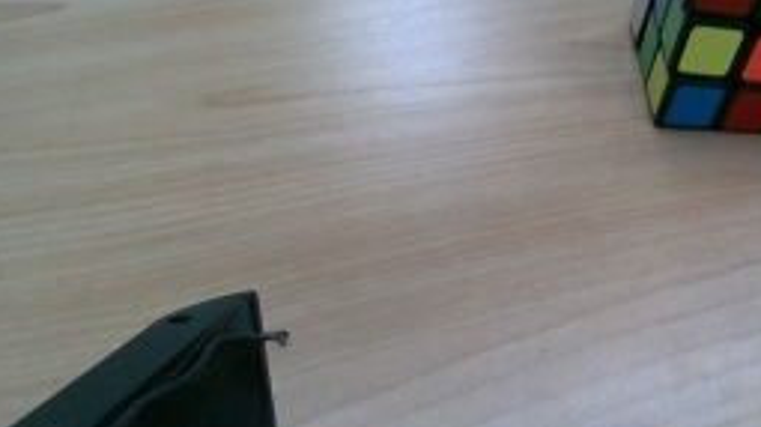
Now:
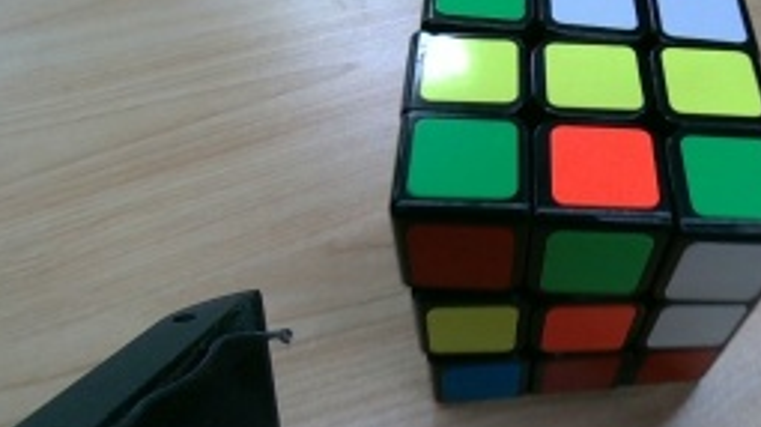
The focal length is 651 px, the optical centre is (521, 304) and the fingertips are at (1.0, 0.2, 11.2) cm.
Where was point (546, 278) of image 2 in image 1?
out of view
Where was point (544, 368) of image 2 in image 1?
[735, 98]
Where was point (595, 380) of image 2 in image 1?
[759, 119]
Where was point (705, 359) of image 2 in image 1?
out of view
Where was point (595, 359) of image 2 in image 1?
out of view
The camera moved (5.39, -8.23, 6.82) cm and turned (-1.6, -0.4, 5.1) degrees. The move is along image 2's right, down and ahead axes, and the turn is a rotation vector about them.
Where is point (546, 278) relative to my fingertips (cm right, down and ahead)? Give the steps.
In image 1: out of view, so can't triangulate
Estimated depth ≈ 9.4 cm
Right of the camera = (x − centre x) × depth / focal length = (546 − 521) × 9.4 / 651 = 0.4 cm
Down from the camera = (y − centre y) × depth / focal length = (278 − 304) × 9.4 / 651 = -0.4 cm
Offset = (right, down, depth) − fingertips = (0.4, -0.4, 9.4) − (1.0, 0.2, 11.2) = (-0.6, -0.6, -1.8) cm
Would the fingertips close on that exact spot? maybe
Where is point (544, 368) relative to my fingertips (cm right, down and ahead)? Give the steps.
In image 1: (735, 98)
Lens distortion: small
With the camera's turn undone = (735, 98) rotated by (1.6, 0.4, -5.1) degrees = (722, 59)
Disparity in y = 59 − 368 = -309 px
Pixels from centre = 59 − 304 = -245 px
Depth = (focal length × move down − pixels from centre × move ahead) / disparity = (651 × (-8.23) − (-245) × 6.82) / (-309) = (-5357.73 − (-1670.9)) / (-309) = -3686.83 / (-309) = 11.9 cm
Right of the camera = (x − centre x) × depth / focal length = (544 − 521) × 11.9 / 651 = 0.4 cm
Down from the camera = (y − centre y) × depth / focal length = (368 − 304) × 11.9 / 651 = 1.2 cm
Offset = (right, down, depth) − fingertips = (0.4, 1.2, 11.9) − (1.0, 0.2, 11.2) = (-0.6, 1.0, 0.7) cm
Would the fingertips close on that exact spot? maybe
